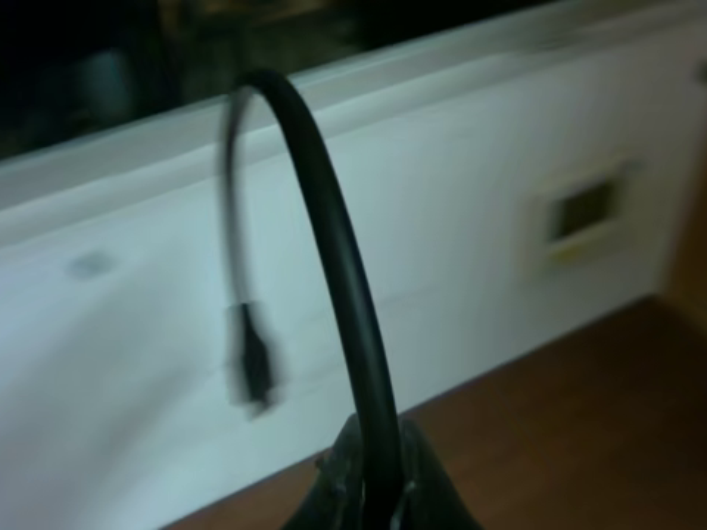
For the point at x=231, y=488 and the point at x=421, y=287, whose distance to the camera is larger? the point at x=231, y=488
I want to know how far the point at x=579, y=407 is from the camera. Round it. 54 cm
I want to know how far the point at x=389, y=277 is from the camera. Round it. 43 cm
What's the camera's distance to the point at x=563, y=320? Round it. 59 cm
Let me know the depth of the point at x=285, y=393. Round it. 48 cm
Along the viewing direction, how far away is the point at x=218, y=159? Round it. 32 cm
